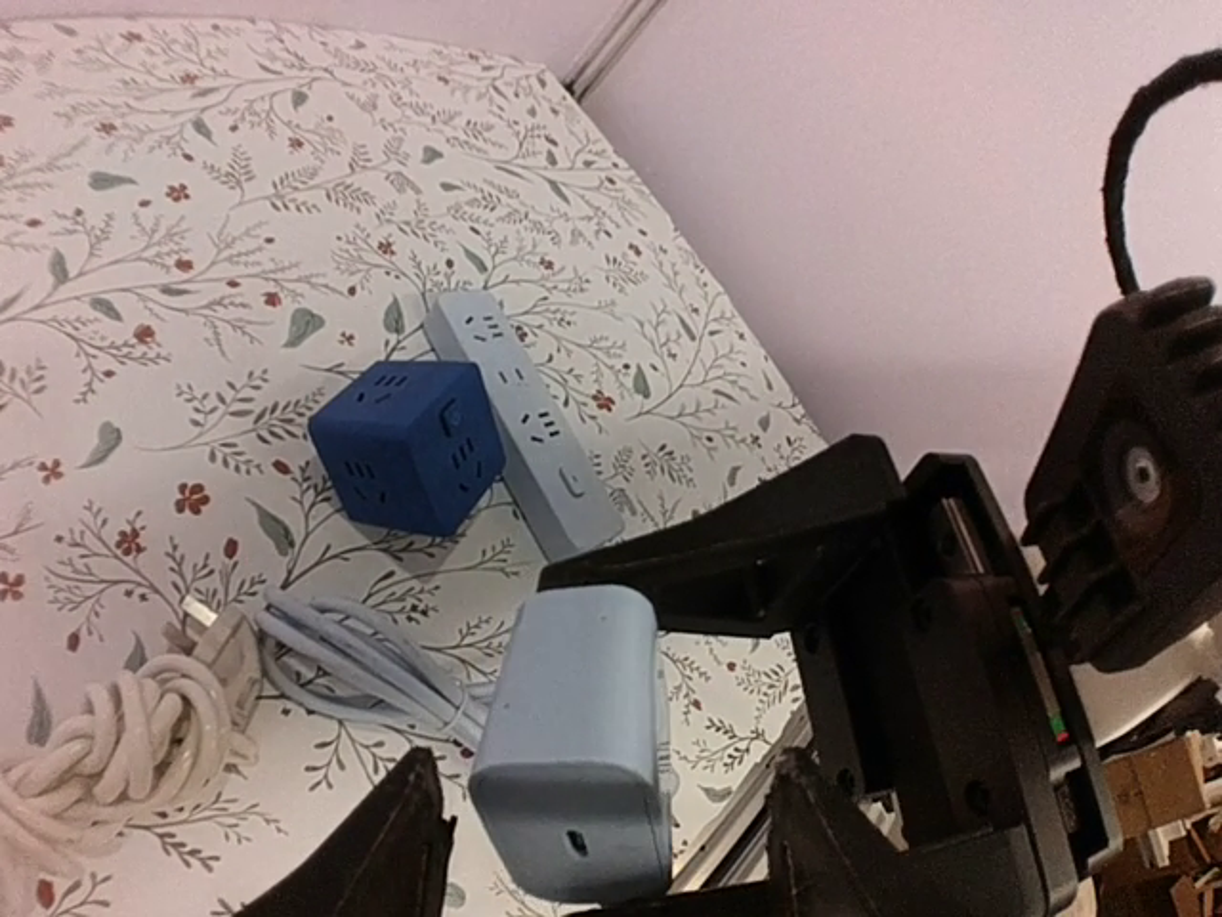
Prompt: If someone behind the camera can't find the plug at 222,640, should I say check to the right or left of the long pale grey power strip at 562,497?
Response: left

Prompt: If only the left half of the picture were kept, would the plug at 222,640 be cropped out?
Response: no

